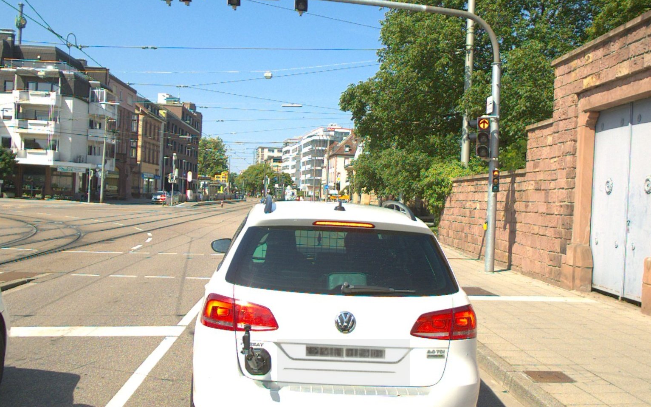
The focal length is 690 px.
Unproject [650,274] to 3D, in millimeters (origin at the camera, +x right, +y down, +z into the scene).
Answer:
(4317, 891, 9174)

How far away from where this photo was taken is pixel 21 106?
69.1 meters

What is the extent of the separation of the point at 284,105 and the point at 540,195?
4556 centimetres

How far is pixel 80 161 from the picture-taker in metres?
71.0

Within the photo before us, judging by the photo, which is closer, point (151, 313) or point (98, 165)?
point (151, 313)

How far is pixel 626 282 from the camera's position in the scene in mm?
10432

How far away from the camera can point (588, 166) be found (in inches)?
459

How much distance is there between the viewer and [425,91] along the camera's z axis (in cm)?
2332

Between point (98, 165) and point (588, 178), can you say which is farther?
point (98, 165)

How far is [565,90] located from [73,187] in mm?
66465

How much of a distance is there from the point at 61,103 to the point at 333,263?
235ft

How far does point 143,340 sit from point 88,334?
0.70 m

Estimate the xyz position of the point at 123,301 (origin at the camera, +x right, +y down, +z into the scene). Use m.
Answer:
(-2.75, 1.27, 9.30)

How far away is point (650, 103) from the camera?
9911 millimetres

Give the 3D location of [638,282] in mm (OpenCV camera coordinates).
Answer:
(4586, 1104, 10121)

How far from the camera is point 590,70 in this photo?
1134 cm

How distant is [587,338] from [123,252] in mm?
12119

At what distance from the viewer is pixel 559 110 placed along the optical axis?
12.6m

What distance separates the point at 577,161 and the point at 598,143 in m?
0.43

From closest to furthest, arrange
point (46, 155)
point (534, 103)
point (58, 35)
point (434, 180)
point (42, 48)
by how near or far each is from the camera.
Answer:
point (58, 35), point (534, 103), point (434, 180), point (46, 155), point (42, 48)

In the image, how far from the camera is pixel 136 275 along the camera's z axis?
12236 millimetres

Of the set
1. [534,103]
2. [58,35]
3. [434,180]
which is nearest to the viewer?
[58,35]

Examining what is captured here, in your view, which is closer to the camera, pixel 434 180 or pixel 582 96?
pixel 582 96
